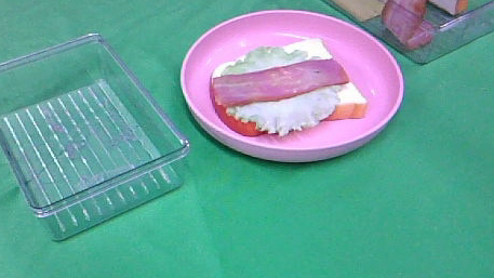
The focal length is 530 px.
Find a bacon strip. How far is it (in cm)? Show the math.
Position in the image: (278, 83)
Endpoints: (214, 94), (343, 71)
Size in pixels = √((343 − 214)² + (94 − 71)²) = 131 px
Real size ≈ 12.6 cm
Distance = focal length × real size ÷ size in pixels = 530 × 12.6 ÷ 131 = 51.0 cm
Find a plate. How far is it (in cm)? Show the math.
Position in the image: (372, 67)
Endpoints: (182, 85), (403, 85)
Size in pixels = 403 − 182 = 221 px
Real size ≈ 20.7 cm
Distance = focal length × real size ÷ size in pixels = 530 × 20.7 ÷ 221 = 49.6 cm
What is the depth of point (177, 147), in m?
0.441
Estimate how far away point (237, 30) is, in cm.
57.5
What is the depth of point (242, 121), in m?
0.487
